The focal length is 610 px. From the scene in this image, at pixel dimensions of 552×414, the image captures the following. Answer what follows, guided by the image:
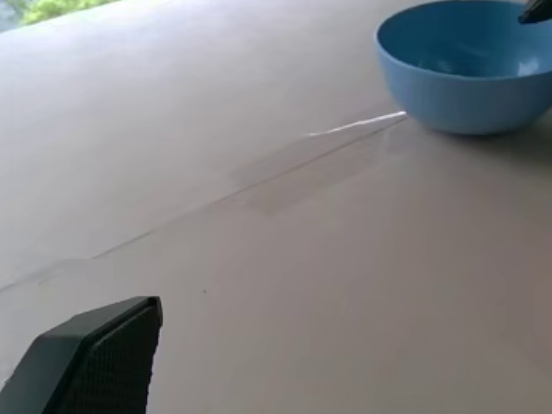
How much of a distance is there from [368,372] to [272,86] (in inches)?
10.92

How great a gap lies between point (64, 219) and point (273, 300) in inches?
5.68

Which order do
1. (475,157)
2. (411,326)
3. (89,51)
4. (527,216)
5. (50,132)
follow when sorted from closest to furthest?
(411,326) < (527,216) < (475,157) < (50,132) < (89,51)

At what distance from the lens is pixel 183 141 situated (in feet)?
1.369

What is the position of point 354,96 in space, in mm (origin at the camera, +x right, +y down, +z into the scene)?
(57, -79, 445)

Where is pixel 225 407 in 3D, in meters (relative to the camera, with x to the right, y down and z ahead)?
(-0.020, 0.080, 0.240)

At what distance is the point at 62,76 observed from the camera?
521mm

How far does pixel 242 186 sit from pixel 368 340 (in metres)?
0.141

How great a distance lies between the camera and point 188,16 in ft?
1.986

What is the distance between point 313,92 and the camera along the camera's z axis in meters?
0.458

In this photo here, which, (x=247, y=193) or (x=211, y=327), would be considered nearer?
(x=211, y=327)

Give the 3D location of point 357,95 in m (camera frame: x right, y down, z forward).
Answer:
(0.059, -0.080, 0.447)

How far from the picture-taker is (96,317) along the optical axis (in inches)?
3.58

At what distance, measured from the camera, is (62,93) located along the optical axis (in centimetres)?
49.7

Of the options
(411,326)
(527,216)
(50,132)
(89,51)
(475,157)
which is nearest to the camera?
(411,326)

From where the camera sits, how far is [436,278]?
0.289 metres

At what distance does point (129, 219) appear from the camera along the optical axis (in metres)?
0.354

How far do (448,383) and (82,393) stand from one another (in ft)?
0.647

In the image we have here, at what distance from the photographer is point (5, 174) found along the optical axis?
40.6 cm

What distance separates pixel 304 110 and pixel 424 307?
0.663ft

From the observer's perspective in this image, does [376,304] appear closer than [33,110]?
Yes

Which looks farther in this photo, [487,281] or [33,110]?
[33,110]

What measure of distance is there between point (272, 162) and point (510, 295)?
0.566 ft
